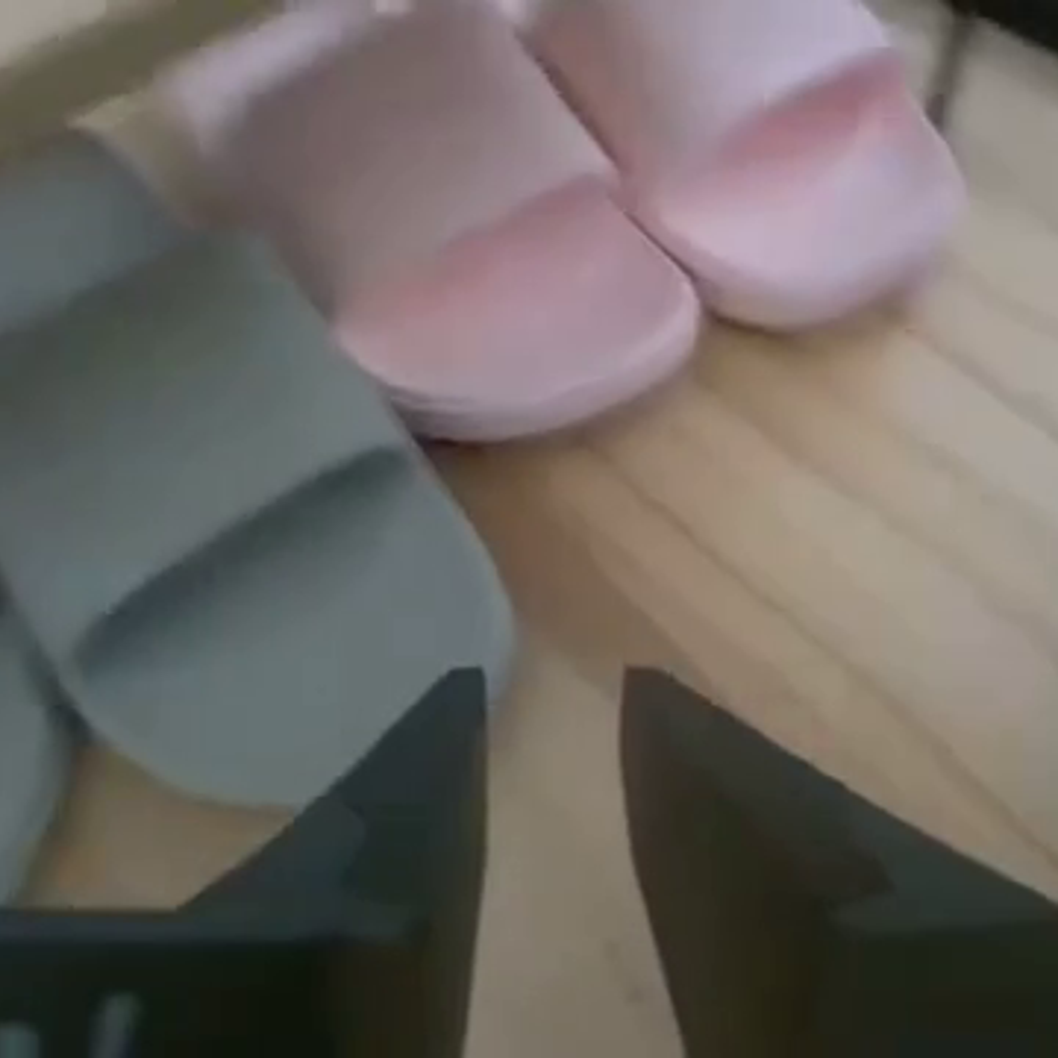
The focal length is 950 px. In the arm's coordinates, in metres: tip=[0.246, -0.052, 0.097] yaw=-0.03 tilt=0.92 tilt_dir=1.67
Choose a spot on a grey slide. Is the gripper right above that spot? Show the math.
Grey slide: pixel (230, 545)
Where the gripper would land: (613, 891)
Gap right in the picture ≈ -0.084 m
Gap up in the picture ≈ 0.077 m
Picture right, in the arm's axes = (cos(yaw), sin(yaw)) = (cos(-0.03), sin(-0.03)) = (1.000, -0.030)
Picture up, in the arm's axes = (-sin(yaw), cos(yaw)) = (0.030, 1.000)
Move = gap right × picture right + gap up × picture up = -0.084 × (1.000, -0.030) + 0.077 × (0.030, 1.000) = (-0.082, 0.080) m
Target = tip + move = (0.246, -0.052) + (-0.082, 0.080) = (0.164, 0.028) m
Length of the move = √((-0.082)² + 0.080²) = 0.115 m
Lined up (within 0.02 m)? 0.115 ≥ 0.02, so no
